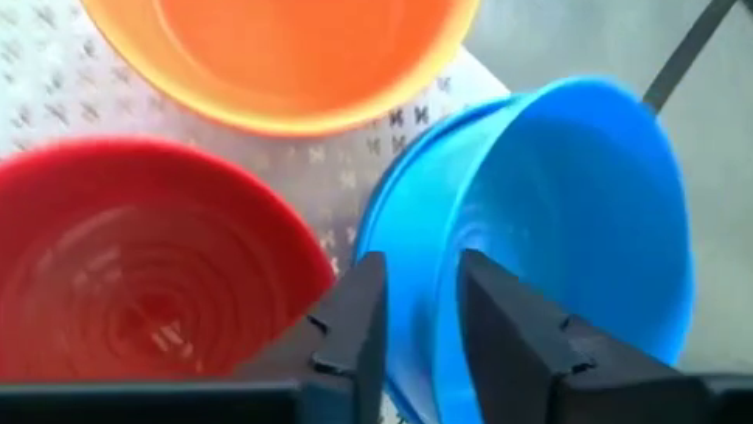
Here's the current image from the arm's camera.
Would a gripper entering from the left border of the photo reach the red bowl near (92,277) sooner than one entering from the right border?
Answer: Yes.
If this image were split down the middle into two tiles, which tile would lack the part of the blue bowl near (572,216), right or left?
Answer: Left.
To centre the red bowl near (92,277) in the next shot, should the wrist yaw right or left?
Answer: Left.
